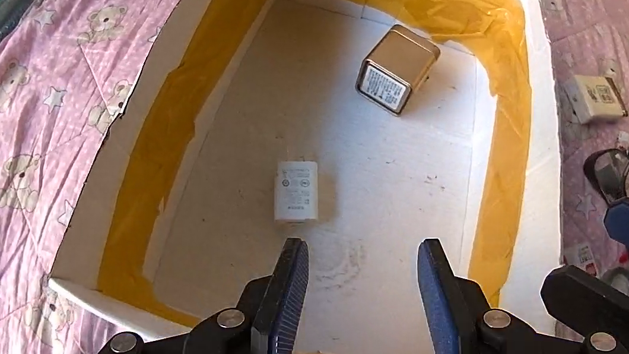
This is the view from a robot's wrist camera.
Turning the image 90 degrees clockwise, in which half would the small beige box at (596, 98) land, bottom or top?
Bottom
If this picture were projected onto a translucent screen, which side would the small beige box at (596, 98) be on for someone watching from behind it: left or right?
Left
Splitting the photo down the middle, which half would be safe to throw away if the part of the white cardboard box at (541, 93) is needed, left or right?
Left
